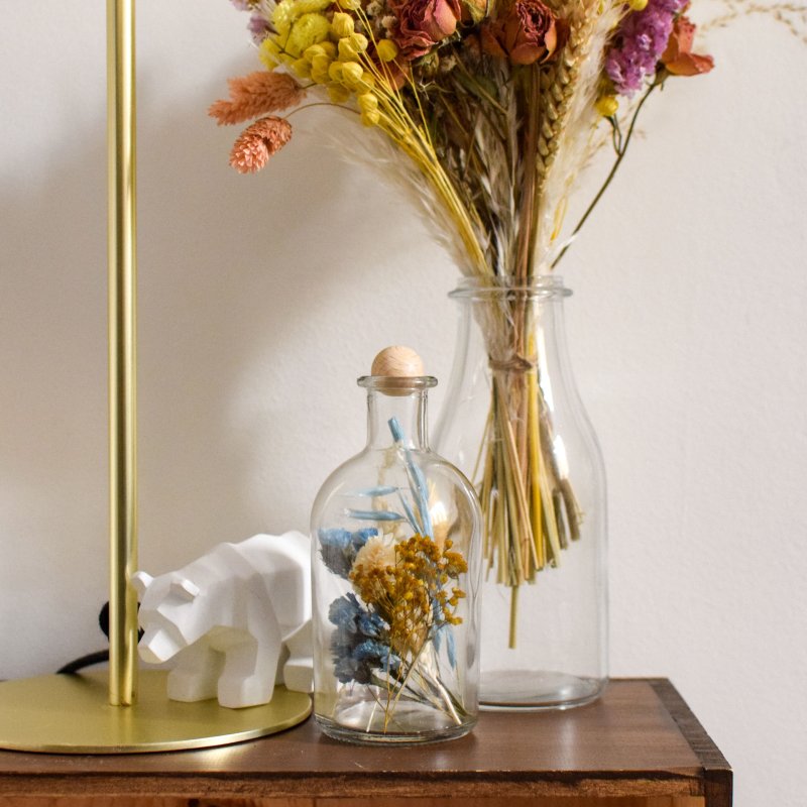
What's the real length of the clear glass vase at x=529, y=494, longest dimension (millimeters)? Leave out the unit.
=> 214
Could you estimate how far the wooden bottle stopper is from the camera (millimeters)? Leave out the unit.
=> 694
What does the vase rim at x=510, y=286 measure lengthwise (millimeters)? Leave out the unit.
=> 60
